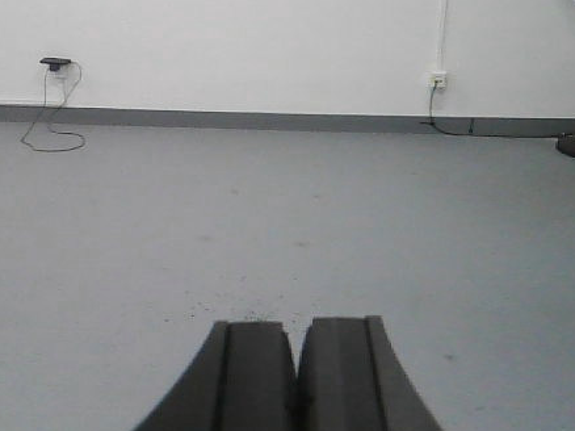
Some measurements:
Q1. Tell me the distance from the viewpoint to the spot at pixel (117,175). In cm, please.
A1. 291.3 centimetres

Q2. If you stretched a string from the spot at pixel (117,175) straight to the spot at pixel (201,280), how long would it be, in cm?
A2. 107.9 centimetres

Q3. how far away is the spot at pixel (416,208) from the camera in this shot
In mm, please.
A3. 2536 millimetres

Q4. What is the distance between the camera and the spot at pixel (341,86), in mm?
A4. 3437 millimetres

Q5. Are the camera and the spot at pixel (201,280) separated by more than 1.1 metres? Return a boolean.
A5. true

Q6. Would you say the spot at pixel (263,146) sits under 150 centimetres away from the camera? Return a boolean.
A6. false

